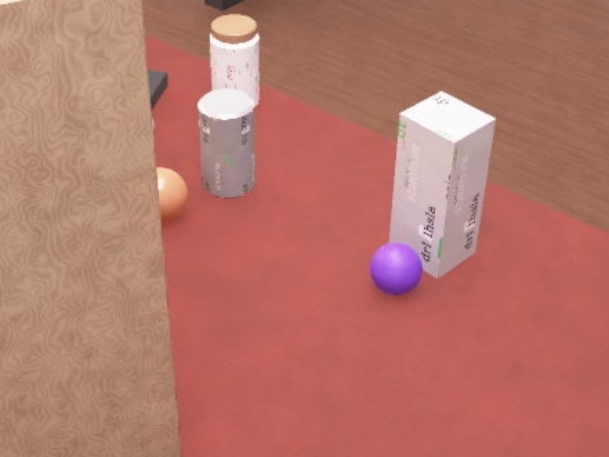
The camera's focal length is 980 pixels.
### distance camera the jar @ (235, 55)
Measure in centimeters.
Somewhere near 130.1 cm.

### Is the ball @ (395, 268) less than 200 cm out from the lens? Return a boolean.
True

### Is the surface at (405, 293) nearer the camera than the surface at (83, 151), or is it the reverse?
Pretty sure it's the surface at (83, 151).

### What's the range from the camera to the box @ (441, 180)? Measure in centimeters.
Around 102.5 cm.

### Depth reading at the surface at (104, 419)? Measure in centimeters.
Looks like 79.4 cm.

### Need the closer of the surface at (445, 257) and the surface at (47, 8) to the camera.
It's the surface at (47, 8).

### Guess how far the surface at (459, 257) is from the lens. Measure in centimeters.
Depth: 111.4 cm.

